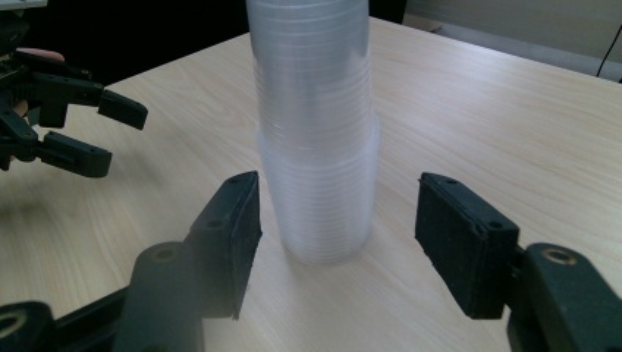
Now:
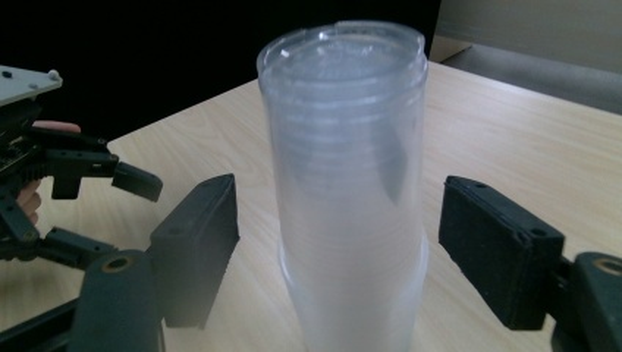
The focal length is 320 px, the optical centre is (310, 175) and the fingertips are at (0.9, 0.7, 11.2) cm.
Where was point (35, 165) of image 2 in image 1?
[25, 84]
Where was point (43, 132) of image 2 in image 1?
[28, 57]
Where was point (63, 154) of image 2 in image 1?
[51, 78]
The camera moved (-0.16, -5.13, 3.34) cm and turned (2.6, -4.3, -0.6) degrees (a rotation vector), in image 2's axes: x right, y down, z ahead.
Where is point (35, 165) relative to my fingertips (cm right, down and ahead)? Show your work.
Match in image 1: (25, 84)
Lens distortion: small
With the camera's turn undone = (25, 84) rotated by (-2.6, 4.3, 0.6) degrees = (69, 102)
Parallax in y = 102 - 165 = -63 px
Pixels from centre = 102 - 175 = -73 px
Depth = (focal length × move down - pixels from centre × move ahead) / parallax = (320 × (-5.13) - (-73) × 3.34) / (-63) = (-1641.6 - (-243.82)) / (-63) = -1397.78 / (-63) = 22.2 cm
Right of the camera ≈ -19.3 cm
Down from the camera ≈ -0.7 cm
Offset = (right, down, depth) - fingertips = (-19.3, -0.7, 22.2) - (0.9, 0.7, 11.2) = (-20.2, -1.4, 11.0) cm
Between the fingers? no
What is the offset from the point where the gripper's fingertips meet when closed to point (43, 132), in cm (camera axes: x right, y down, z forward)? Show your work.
Match in image 1: (28, 57)
Lens distortion: small
With the camera's turn undone = (28, 57) rotated by (-2.6, 4.3, 0.6) degrees = (73, 77)
Parallax in y = 77 - 132 = -55 px
Pixels from centre = 77 - 175 = -98 px
Depth = (focal length × move down - pixels from centre × move ahead) / parallax = (320 × (-5.13) - (-98) × 3.34) / (-55) = (-1641.6 - (-327.32)) / (-55) = -1314.28 / (-55) = 23.9 cm
Right of the camera ≈ -20.2 cm
Down from the camera ≈ -3.2 cm
Offset = (right, down, depth) - fingertips = (-20.2, -3.2, 23.9) - (0.9, 0.7, 11.2) = (-21.1, -3.9, 12.7) cm
Between the fingers? no
